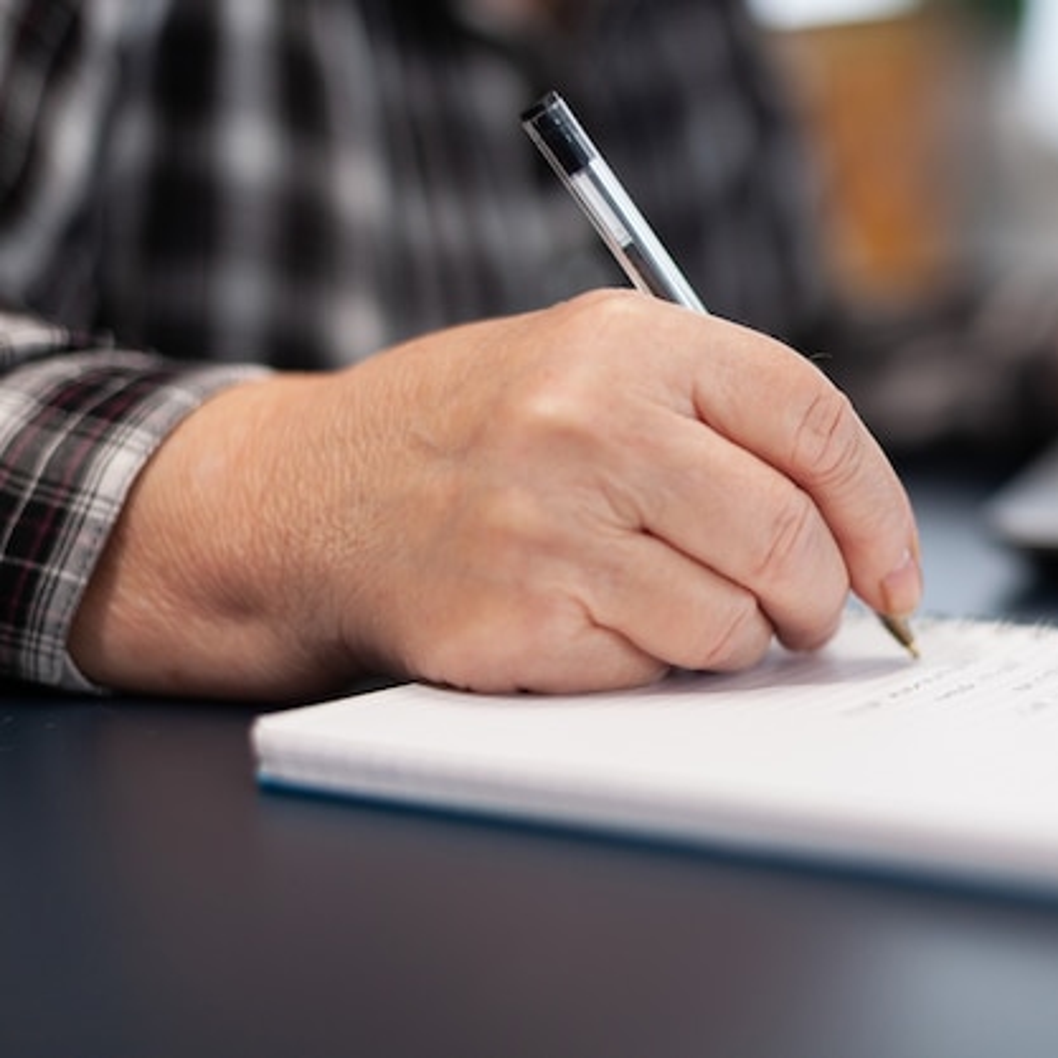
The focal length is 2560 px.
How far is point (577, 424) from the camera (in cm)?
50.2
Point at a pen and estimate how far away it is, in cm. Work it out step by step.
Pixel: (625, 234)
Opposite edges: (539, 102), (919, 655)
Size in pixels = sqrt((919 - 539)^2 + (655 - 102)^2) = 671 px
Physical size: about 13.8 cm
Depth = focal length * physical size / size in pixels = 2560 * 13.8 / 671 = 52.6 cm
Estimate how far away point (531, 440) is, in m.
0.505
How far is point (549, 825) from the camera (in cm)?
44.8
